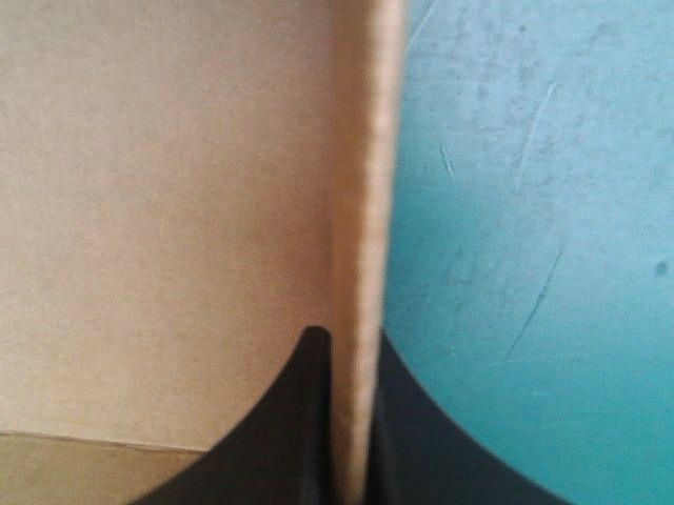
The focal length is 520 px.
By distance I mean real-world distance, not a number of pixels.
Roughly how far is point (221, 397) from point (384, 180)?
0.095m

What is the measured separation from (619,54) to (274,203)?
111 millimetres

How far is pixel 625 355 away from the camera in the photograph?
0.576 feet

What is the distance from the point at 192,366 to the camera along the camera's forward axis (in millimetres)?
181

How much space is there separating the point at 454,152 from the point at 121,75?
0.339ft

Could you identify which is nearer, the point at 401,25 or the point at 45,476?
the point at 401,25

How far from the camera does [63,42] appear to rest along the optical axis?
15.4cm

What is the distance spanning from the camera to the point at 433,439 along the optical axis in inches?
2.95

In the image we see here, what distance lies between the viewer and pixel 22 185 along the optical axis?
16.7 cm

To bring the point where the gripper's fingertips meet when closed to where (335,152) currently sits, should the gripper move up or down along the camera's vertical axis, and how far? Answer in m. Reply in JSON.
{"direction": "up", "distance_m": 0.056}

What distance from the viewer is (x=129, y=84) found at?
0.157 meters

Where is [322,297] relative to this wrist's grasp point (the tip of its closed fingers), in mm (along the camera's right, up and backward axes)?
(-6, 9, -50)

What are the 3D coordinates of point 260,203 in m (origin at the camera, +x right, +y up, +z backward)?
(-0.024, 0.008, -0.165)

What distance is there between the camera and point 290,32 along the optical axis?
0.492 feet

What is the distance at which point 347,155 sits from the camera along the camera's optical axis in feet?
0.524

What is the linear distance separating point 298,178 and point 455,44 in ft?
0.201

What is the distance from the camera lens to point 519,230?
0.549ft

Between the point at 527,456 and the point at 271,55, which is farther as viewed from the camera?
the point at 527,456

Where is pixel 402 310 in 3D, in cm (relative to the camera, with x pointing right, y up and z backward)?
(2.3, -2.8, -17.7)

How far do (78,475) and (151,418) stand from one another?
3.1 cm

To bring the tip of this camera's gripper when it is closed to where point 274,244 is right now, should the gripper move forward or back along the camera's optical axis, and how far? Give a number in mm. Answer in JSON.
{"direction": "forward", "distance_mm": 46}

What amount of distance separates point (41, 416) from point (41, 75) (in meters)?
0.121

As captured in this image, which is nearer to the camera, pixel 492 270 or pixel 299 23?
pixel 299 23

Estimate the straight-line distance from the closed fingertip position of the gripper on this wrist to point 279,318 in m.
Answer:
0.056

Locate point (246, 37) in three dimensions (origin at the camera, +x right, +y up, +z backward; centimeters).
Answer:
(-2.6, 5.5, -15.1)
